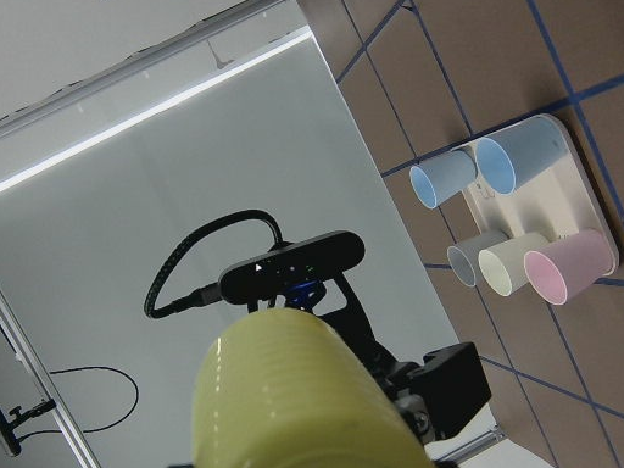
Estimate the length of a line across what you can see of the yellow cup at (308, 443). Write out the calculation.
Actual size ≈ 5.5 cm
Endpoints: (194, 443), (418, 443)
Size in the image = 418 − 194 = 224 px
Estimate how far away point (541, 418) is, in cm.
115.1
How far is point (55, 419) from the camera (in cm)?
140.2
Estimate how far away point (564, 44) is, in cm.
60.5
